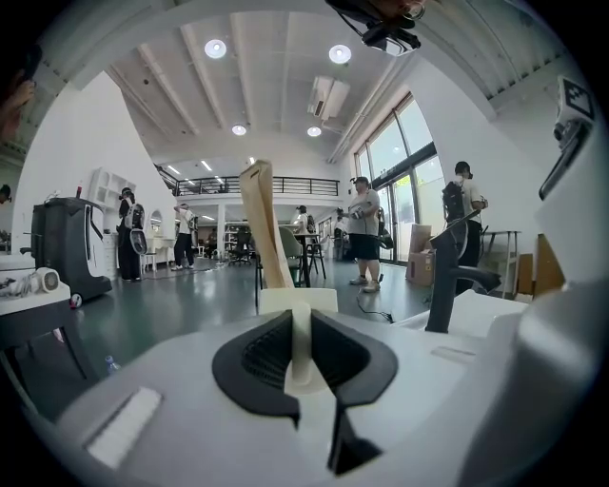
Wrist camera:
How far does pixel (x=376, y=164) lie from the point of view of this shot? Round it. 4.3 metres.
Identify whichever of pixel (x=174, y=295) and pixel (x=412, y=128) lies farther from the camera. Pixel (x=412, y=128).
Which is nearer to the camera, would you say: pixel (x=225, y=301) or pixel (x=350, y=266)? Pixel (x=225, y=301).
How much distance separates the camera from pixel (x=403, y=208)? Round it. 3.3 metres.
